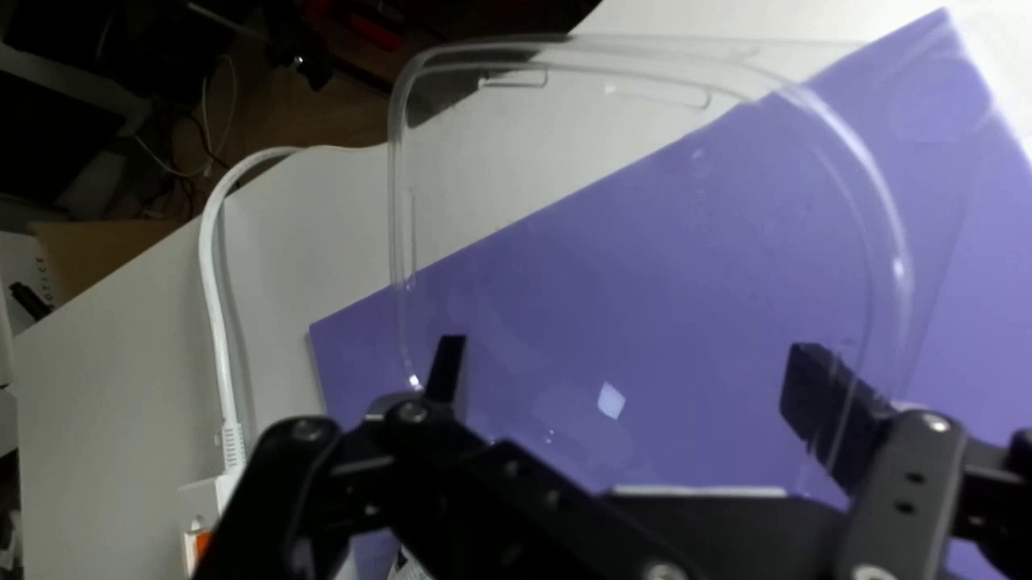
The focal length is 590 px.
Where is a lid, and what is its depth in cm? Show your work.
Pixel: (647, 226)
Endpoints: (391, 263), (912, 263)
Apparent size = 912 - 391 = 521 px
Actual size: about 23.5 cm
Distance = focal length * actual size / apparent size = 590 * 23.5 / 521 = 26.6 cm
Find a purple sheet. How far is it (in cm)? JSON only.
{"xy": [632, 303], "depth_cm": 24.4}
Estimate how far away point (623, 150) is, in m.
0.251
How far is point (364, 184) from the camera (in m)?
0.338
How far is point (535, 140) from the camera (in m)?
0.276
